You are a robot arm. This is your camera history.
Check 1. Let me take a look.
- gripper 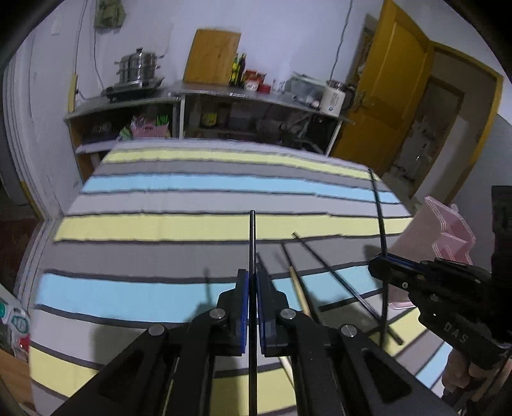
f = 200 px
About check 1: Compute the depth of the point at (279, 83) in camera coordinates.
1186 mm.
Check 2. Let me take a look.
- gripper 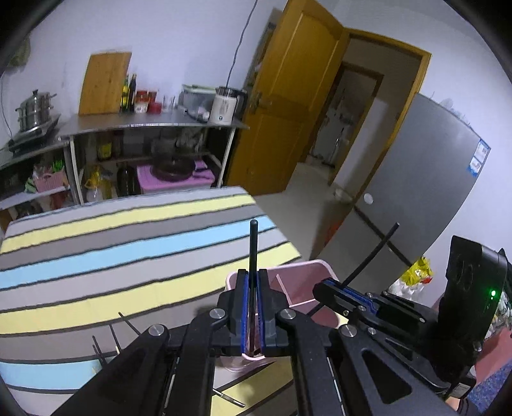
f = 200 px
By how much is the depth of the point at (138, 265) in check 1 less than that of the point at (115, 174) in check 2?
994 mm.
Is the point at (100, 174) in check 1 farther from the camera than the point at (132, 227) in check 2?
No.
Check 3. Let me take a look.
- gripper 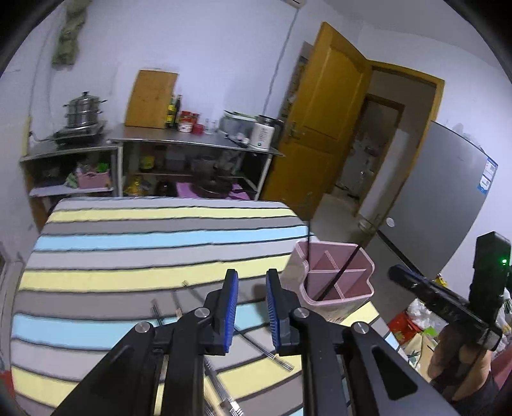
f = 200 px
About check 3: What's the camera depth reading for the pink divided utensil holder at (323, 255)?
320 mm.
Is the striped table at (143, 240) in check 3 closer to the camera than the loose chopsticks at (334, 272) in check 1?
No.
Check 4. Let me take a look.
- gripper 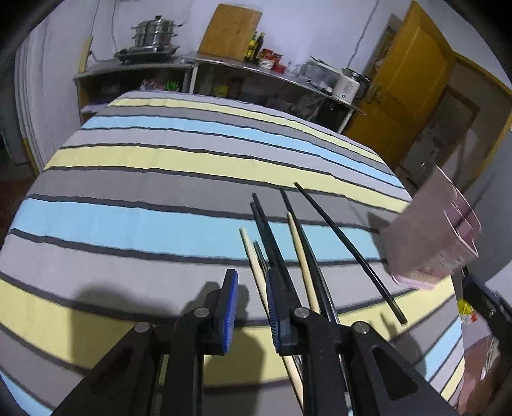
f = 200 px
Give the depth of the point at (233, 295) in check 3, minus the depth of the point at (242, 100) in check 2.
-971 mm.
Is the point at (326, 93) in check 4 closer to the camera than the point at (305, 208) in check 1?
No.
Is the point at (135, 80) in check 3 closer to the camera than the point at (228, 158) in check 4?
No.
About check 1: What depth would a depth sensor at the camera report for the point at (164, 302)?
177 mm.
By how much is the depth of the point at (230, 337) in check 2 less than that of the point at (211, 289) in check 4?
72 mm.
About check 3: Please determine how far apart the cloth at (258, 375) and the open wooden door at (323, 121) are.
1762 mm.
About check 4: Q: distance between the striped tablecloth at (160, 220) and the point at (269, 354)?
145 mm.
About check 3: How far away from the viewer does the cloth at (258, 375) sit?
224 mm.
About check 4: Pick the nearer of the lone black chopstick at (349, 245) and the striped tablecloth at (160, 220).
The striped tablecloth.
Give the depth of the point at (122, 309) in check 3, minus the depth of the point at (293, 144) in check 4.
-94 mm.
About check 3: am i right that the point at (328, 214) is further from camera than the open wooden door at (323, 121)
Yes.
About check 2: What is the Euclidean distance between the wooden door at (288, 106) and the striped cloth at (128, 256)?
1553 mm.
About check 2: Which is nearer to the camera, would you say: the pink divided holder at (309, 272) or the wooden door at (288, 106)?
The pink divided holder.
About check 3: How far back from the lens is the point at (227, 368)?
224 mm.
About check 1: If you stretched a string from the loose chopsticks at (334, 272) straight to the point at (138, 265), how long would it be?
247 mm.
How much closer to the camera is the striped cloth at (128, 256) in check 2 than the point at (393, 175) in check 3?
1941 mm.
